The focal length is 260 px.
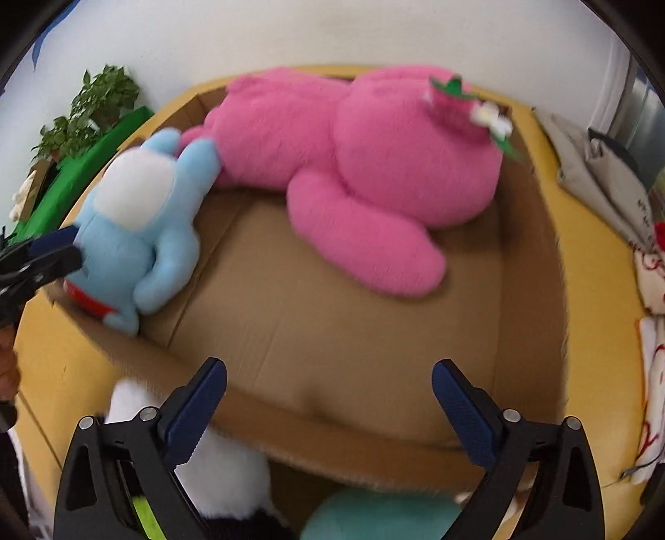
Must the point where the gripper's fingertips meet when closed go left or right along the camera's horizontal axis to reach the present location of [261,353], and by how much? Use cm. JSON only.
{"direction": "left", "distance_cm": 4.9}

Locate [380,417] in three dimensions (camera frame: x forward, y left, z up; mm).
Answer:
(143, -32, -82)

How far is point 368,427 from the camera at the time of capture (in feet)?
0.47

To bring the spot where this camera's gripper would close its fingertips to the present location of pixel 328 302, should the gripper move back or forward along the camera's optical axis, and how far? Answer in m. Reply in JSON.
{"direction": "forward", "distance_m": 0.052}

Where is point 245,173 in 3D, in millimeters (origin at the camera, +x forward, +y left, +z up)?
(195, 72, 98)

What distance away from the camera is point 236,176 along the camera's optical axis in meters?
0.20

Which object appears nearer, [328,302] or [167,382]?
[167,382]

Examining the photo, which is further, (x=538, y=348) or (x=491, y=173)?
(x=491, y=173)

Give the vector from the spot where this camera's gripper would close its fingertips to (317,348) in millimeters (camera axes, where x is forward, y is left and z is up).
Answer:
(38, 9, -5)

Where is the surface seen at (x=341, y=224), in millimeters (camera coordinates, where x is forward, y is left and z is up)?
(167, -8, 42)

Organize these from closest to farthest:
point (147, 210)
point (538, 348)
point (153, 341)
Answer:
point (538, 348) → point (147, 210) → point (153, 341)

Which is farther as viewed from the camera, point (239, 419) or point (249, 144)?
point (249, 144)

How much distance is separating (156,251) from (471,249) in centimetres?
26.0

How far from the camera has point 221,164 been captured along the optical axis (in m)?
0.20

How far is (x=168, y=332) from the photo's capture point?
0.601 ft

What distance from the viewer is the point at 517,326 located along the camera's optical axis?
12.9 centimetres

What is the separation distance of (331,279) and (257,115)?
0.14 metres

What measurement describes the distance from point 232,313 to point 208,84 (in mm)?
811

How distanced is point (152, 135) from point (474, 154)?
0.35 metres

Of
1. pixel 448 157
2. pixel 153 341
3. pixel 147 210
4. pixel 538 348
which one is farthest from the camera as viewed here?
pixel 153 341

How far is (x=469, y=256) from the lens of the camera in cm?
18.4

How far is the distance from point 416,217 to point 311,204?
0.246 feet

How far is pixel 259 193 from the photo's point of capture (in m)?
0.24

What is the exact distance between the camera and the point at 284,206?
0.23m

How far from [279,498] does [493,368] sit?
172 millimetres

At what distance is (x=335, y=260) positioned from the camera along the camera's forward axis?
178mm

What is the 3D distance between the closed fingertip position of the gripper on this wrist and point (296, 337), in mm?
49
